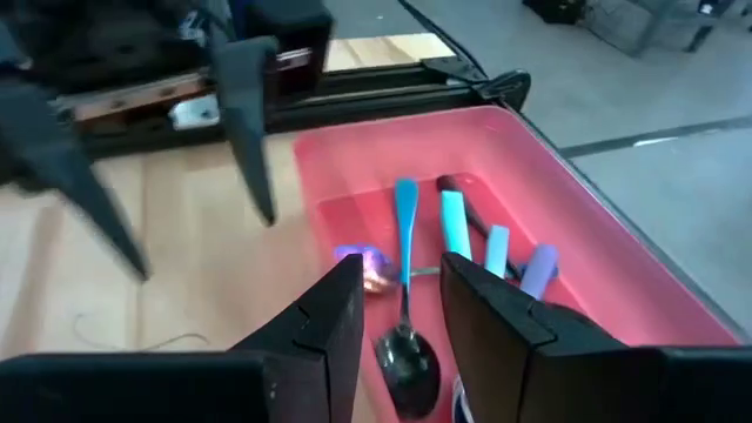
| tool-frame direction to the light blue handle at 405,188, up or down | Down. |
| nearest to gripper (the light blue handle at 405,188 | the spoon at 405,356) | The spoon. |
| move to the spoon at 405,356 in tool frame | 0.6 cm to the right; 10.6 cm down; 8.8 cm forward. |
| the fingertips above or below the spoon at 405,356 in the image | Above. |
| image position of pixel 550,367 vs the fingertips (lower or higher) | Lower. |
